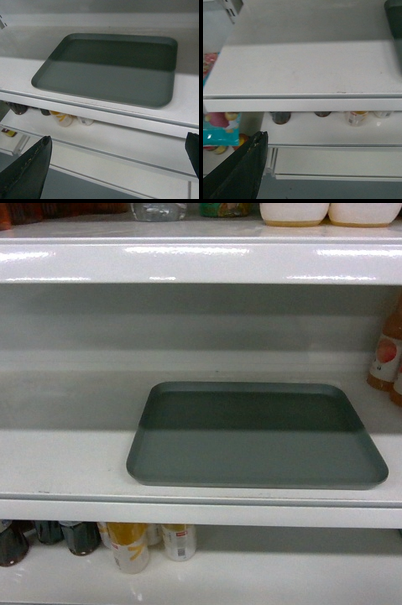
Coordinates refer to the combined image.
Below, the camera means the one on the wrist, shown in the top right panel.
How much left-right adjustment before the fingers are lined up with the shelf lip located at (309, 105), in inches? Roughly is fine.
1 inch left
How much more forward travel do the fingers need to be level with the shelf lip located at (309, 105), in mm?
approx. 184 millimetres
